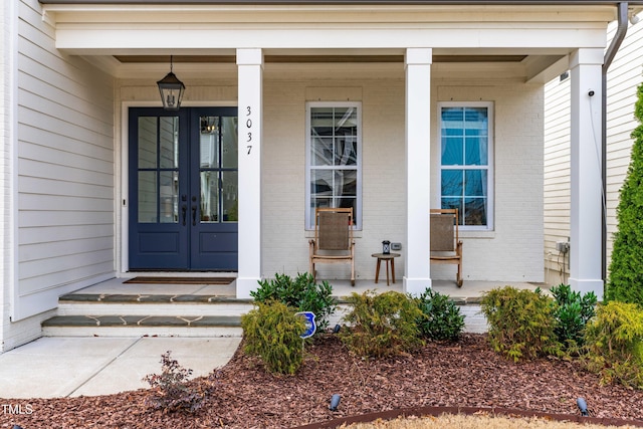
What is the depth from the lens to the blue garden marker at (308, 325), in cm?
335.5
